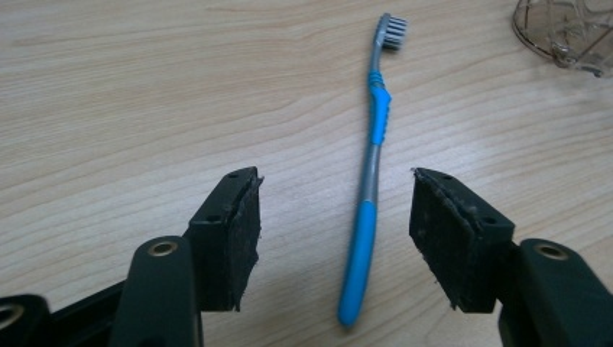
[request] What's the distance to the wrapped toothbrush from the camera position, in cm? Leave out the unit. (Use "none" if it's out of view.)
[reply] none
[request] Please determine how far apart point <201, 142> and point <446, 232> are. Use cm. Leave out the unit.
[reply] 12.3
[request] What's the distance from my viewpoint to point <401, 177>, in cm? Leave out the unit.
[reply] 15.3
[request] Can you see a toothbrush? True or false?
[reply] true
